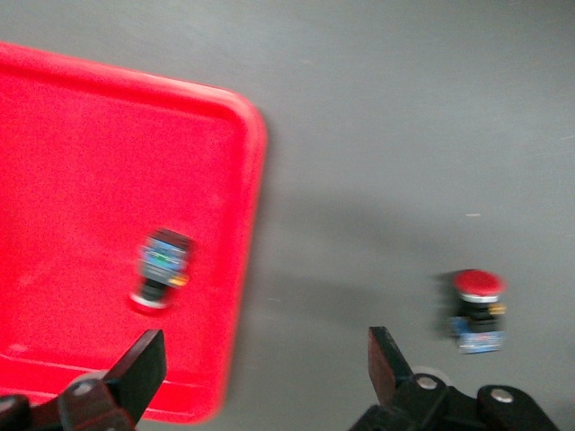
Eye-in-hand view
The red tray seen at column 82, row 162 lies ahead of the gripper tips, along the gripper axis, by 15.3 cm.
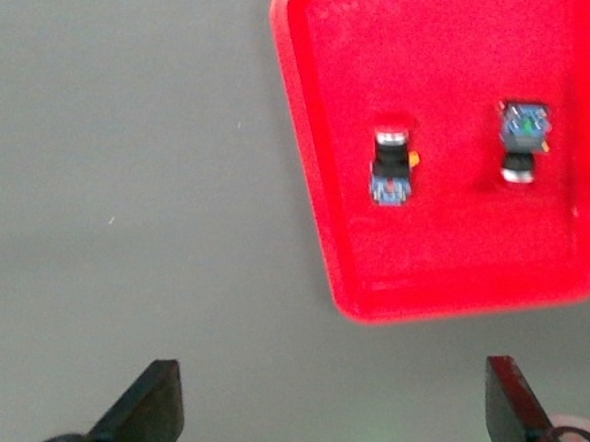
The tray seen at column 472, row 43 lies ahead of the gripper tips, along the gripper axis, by 28.9 cm.
